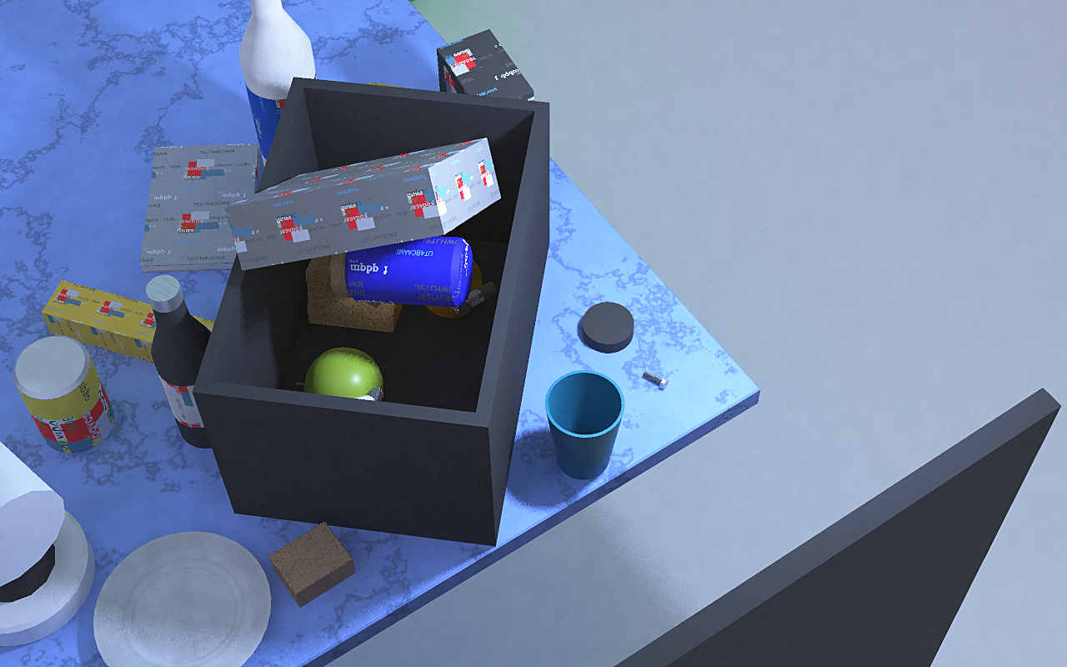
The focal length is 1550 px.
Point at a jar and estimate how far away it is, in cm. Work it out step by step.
Position in the image: (406, 273)
Edges: (329, 264), (471, 273)
Apparent size = sqrt((471 - 329)^2 + (273 - 264)^2) = 142 px
Real size: about 13.4 cm
Depth = focal length * real size / apparent size = 1550 * 13.4 / 142 = 146.3 cm
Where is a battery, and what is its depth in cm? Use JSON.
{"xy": [476, 298], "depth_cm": 160.2}
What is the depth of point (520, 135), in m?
1.564
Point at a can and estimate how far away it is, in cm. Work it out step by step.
Position in the image: (63, 394)
Edges: (37, 340), (91, 448)
Apparent size = sqrt((91 - 37)^2 + (448 - 340)^2) = 121 px
Real size: about 12.4 cm
Depth = focal length * real size / apparent size = 1550 * 12.4 / 121 = 158.8 cm
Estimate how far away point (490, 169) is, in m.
1.456
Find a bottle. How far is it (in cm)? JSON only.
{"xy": [178, 355], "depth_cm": 144.4}
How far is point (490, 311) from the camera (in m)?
1.660
